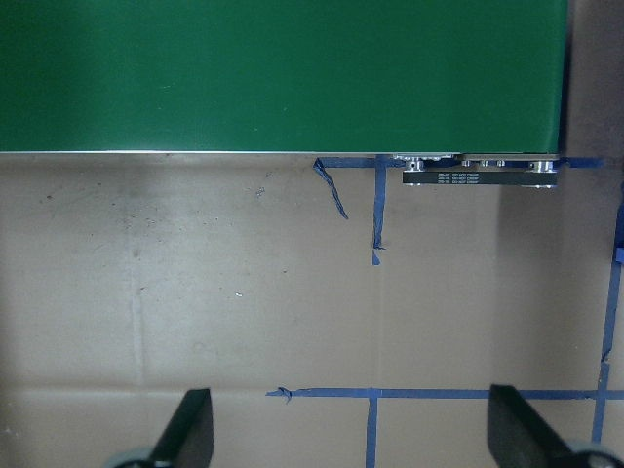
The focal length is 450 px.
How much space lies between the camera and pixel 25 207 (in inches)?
17.86

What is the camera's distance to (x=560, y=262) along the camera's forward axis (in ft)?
1.480

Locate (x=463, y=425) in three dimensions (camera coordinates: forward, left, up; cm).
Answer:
(48.0, -15.9, -20.3)

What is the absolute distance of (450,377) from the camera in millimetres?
472

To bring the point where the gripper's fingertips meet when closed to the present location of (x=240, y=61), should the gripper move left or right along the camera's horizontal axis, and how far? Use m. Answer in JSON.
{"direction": "left", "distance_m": 0.071}

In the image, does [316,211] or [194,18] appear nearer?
[194,18]

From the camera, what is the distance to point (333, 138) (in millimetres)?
368

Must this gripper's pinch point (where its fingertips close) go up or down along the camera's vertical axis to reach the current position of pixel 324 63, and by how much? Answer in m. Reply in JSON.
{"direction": "up", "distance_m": 0.193}

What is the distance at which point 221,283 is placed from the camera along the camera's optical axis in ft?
1.516

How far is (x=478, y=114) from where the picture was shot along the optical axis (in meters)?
0.364

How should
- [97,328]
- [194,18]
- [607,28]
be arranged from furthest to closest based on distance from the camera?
[97,328] > [607,28] > [194,18]

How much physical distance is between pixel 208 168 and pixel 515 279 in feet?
1.066

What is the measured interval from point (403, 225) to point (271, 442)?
271 mm

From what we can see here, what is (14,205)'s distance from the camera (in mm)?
454

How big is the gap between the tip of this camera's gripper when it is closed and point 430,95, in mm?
276

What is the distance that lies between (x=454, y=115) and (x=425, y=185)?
9.2 centimetres

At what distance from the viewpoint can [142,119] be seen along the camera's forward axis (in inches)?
14.56

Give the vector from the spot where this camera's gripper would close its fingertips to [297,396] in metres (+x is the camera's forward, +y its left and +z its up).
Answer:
(0.319, 0.029, -0.114)

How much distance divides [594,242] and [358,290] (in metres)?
0.237

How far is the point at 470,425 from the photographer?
1.575 ft

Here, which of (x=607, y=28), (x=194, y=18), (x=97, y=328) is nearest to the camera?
(x=194, y=18)

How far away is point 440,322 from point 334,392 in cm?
13.2

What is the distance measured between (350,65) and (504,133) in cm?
13.5

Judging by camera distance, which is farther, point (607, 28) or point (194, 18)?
point (607, 28)

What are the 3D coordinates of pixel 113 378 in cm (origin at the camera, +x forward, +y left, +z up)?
(48.0, 21.3, -15.4)

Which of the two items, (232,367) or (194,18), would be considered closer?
(194,18)

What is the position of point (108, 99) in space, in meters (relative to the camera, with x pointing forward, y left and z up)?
(0.368, 0.167, 0.109)
